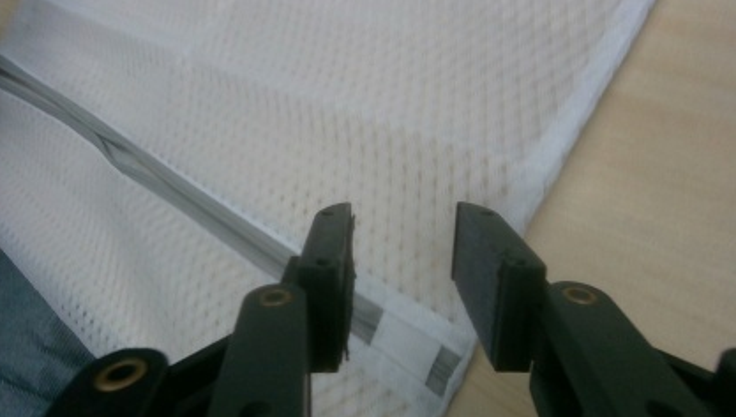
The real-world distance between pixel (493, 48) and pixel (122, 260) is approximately 0.22 m.
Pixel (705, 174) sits 0.13 m from the camera.
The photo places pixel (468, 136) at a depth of 0.16 m.
